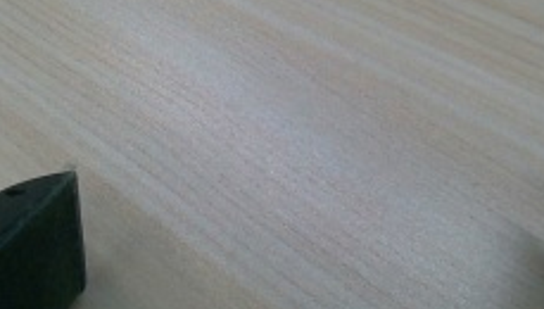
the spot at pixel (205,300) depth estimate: 97 millimeters
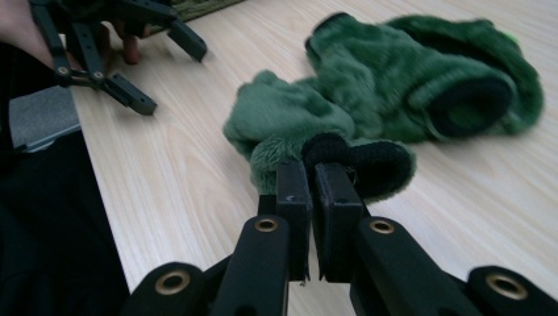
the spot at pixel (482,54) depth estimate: 222 millimeters
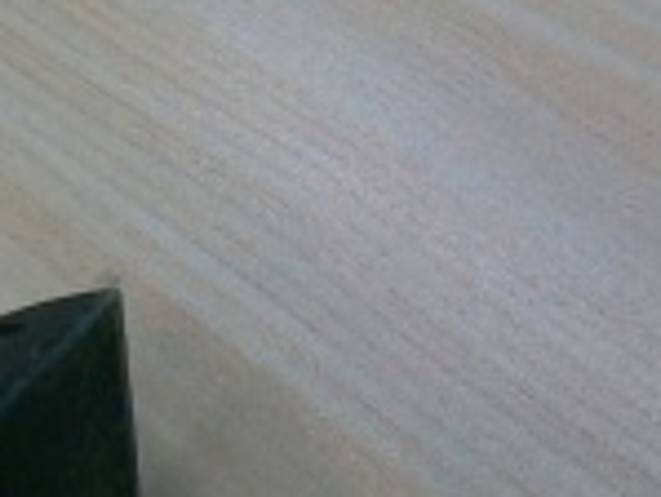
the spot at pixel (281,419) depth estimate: 104 millimeters
